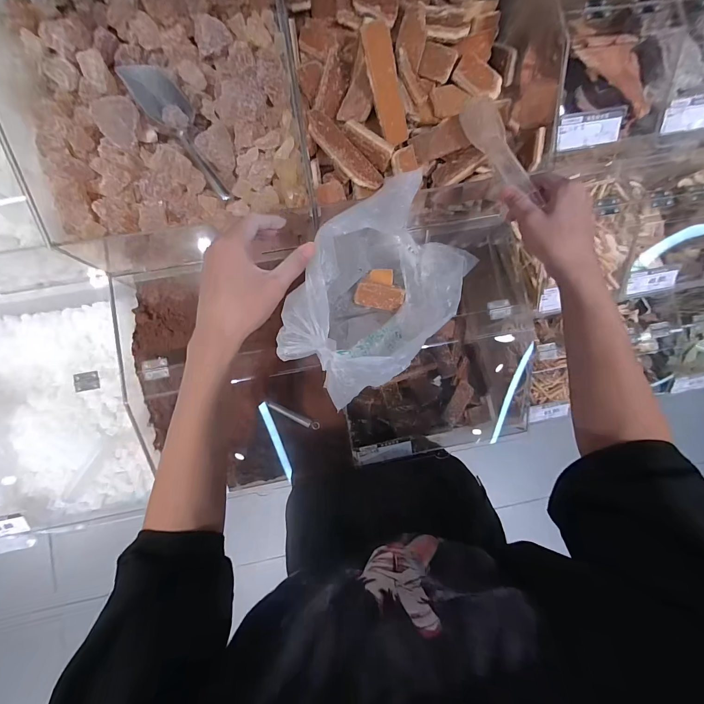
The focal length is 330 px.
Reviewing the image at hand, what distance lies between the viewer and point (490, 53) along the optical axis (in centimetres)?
50.4

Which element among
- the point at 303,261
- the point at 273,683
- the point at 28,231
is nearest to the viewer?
the point at 273,683

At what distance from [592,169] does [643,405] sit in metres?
0.470

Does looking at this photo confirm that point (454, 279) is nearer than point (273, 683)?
No

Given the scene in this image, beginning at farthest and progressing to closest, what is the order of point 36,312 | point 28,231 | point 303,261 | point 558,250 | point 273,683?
point 36,312 > point 28,231 > point 558,250 > point 303,261 > point 273,683

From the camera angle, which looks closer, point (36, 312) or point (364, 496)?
point (364, 496)

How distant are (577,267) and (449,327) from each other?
41.6cm

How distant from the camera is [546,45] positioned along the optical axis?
0.519 metres

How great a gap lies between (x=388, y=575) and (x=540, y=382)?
1.772ft

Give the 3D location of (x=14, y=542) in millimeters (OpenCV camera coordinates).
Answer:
(-596, 335, 557)

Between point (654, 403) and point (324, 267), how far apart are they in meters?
0.372

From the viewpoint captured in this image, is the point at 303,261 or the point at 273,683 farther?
the point at 303,261

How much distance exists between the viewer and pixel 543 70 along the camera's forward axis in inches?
20.97

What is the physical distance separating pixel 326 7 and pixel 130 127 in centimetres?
33.9

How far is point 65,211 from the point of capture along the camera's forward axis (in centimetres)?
40.8

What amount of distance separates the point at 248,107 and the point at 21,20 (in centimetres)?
27.6

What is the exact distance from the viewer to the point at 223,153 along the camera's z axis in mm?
432

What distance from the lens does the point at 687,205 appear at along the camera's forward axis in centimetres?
62.6

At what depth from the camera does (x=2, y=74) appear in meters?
0.396

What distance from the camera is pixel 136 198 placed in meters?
0.437

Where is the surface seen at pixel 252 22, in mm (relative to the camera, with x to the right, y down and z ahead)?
(-135, -445, 437)

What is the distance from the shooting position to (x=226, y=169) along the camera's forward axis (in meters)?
0.460

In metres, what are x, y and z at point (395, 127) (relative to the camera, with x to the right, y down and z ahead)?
(0.064, -0.329, 0.481)
